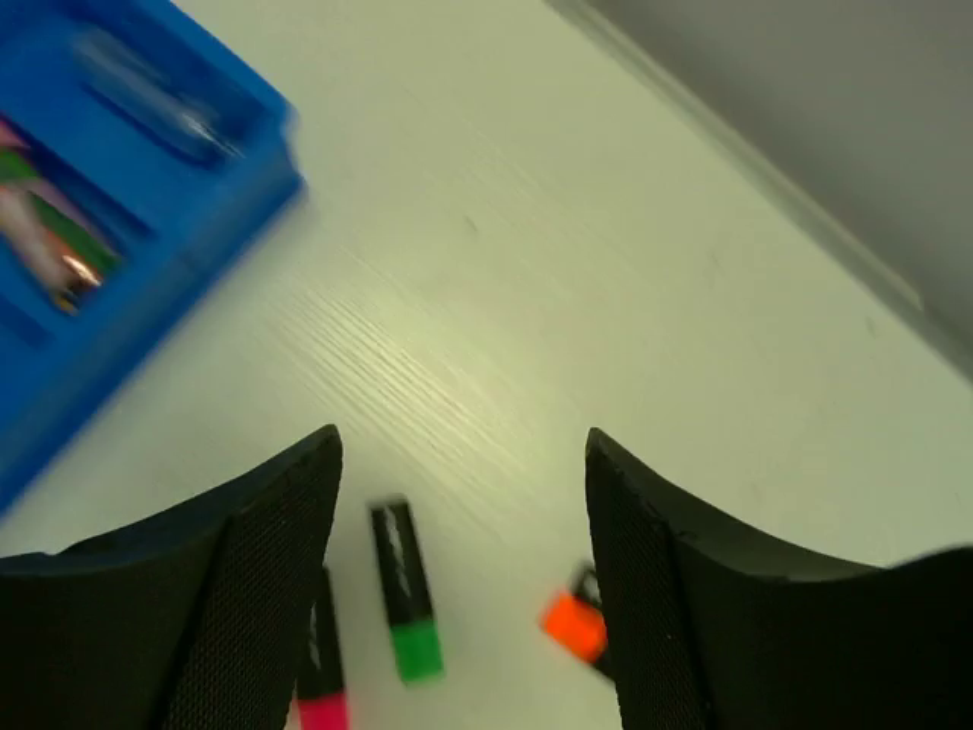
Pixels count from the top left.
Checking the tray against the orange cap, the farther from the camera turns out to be the orange cap.
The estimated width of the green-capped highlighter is twenty-seven millimetres.
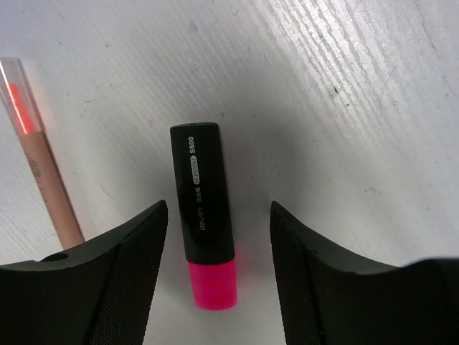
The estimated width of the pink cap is twenty-five millimetres.
